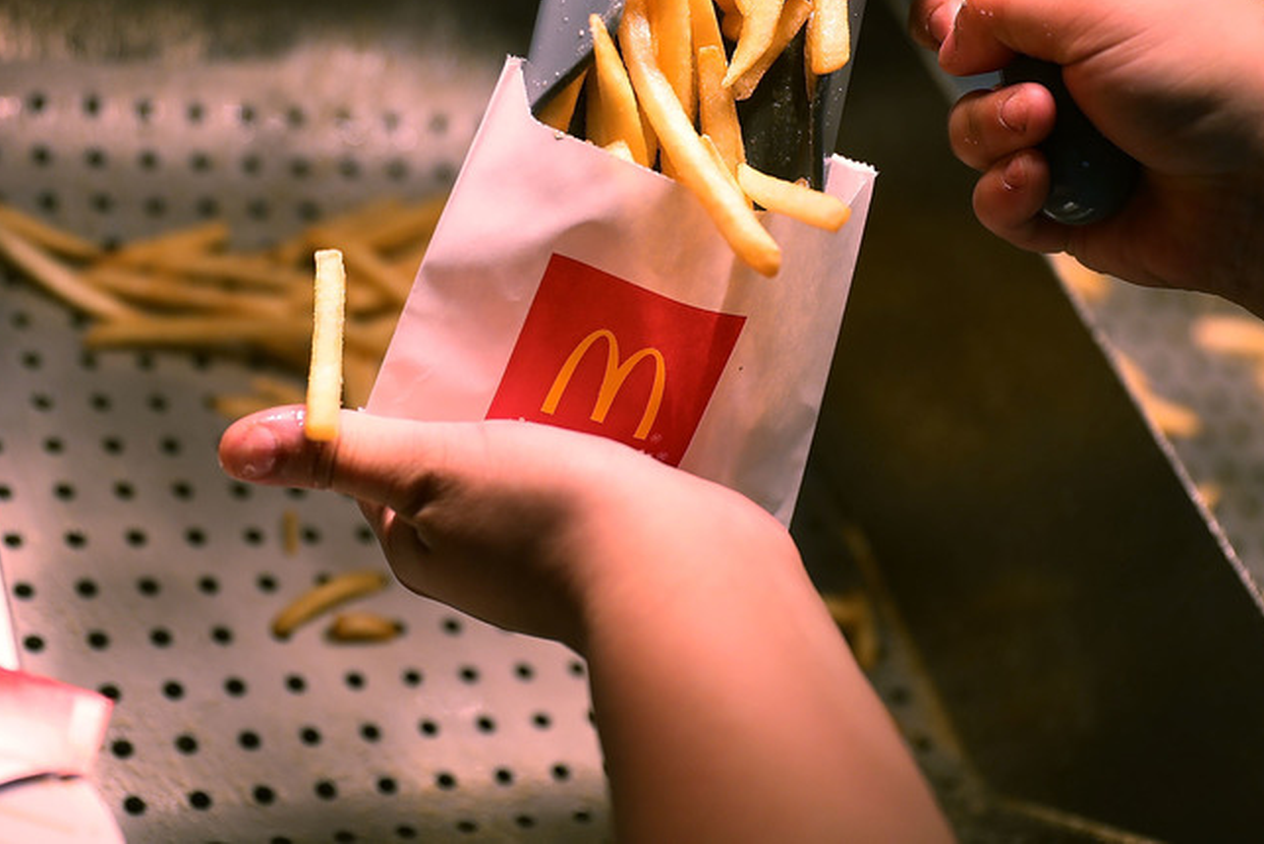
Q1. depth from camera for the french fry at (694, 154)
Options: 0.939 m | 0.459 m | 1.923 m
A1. 0.459 m

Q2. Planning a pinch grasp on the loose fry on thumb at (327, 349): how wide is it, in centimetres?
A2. 0.7 cm

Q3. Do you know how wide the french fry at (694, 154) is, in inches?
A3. 0.3 in

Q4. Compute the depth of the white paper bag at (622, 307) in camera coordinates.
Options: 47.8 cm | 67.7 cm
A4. 47.8 cm

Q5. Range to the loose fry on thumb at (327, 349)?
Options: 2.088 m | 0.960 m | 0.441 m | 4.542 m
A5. 0.441 m

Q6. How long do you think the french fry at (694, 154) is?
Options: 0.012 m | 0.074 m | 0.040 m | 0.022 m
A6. 0.074 m

